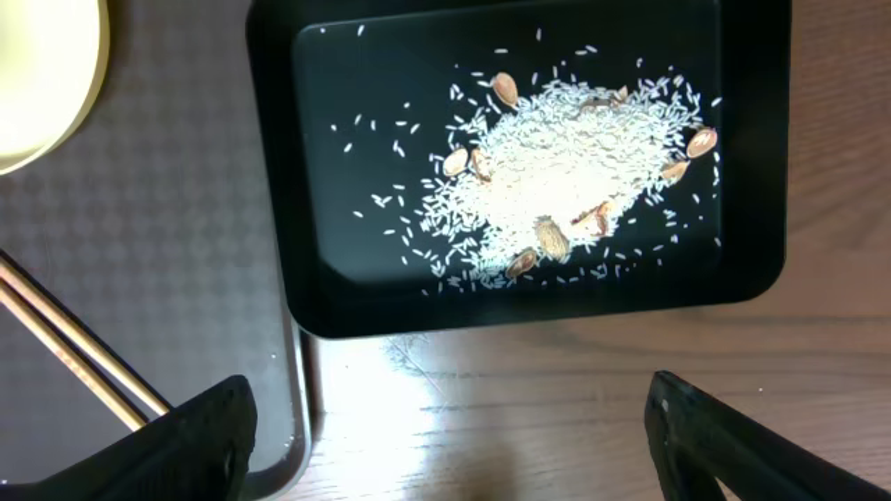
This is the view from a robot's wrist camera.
- Starting from the current fingertip position, how should the arm move in the gripper frame to reach the black tray located at (332, 75), in centimeters? Roughly is fine. Leave out the unit. Positive means right and up and forward.
= -7, 5, 21
- Starting from the current fingertip position, how should the arm move in the gripper frame to reach the round yellow plate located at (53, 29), in centimeters? Roughly is fine. Leave out the unit. Use signs: + is right and up and forward.
= -22, 8, 21
